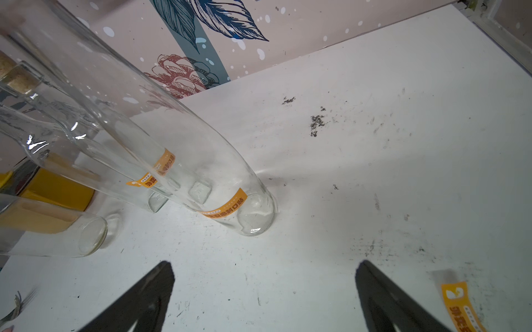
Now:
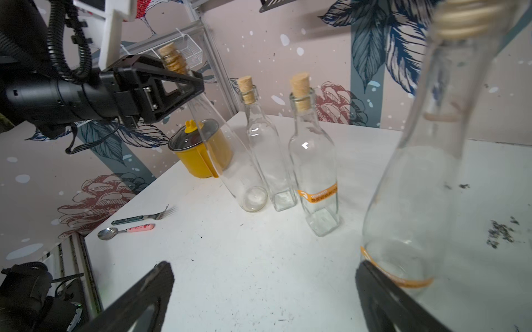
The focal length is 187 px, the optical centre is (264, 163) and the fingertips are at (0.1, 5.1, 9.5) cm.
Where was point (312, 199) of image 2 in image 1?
[147, 183]
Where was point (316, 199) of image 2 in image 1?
[151, 181]
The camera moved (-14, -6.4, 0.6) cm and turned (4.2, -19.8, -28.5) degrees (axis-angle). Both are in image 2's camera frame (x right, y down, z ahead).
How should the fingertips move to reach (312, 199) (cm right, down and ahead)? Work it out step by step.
Same point in image 1: (147, 183)
Lens distortion: small
Corrected for the turn = (147, 183) rotated by (-4.2, 19.8, 28.5) degrees = (222, 157)
Parallax in x = 222 - 312 = -90 px
Pixels from centre = 222 - 264 = -42 px
Depth = (focal length · move right - pixels from centre · move ahead) / parallax = (187 · (-14) - (-42) · 0.6) / (-90) = (-2618 - (-25.2)) / (-90) = -2592.8 / (-90) = 28.8 cm
Right of the camera ≈ 7.4 cm
Down from the camera ≈ 5.2 cm
From the fingertips = (right, down, depth) - fingertips = (7.4, 5.2, 28.8) - (0.1, 5.1, 9.5) = (7.3, 0.1, 19.3) cm
Between the fingers? no
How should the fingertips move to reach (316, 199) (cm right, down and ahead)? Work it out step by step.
Same point in image 1: (151, 181)
Lens distortion: small
Corrected for the turn = (151, 181) rotated by (-4.2, 19.8, 28.5) degrees = (226, 157)
Parallax in x = 226 - 316 = -90 px
Pixels from centre = 226 - 264 = -38 px
Depth = (focal length · move right - pixels from centre · move ahead) / parallax = (187 · (-14) - (-38) · 0.6) / (-90) = (-2618 - (-22.8)) / (-90) = -2595.2 / (-90) = 28.8 cm
Right of the camera ≈ 8.0 cm
Down from the camera ≈ 5.2 cm
From the fingertips = (right, down, depth) - fingertips = (8.0, 5.2, 28.8) - (0.1, 5.1, 9.5) = (7.9, 0.1, 19.3) cm
Between the fingers? no
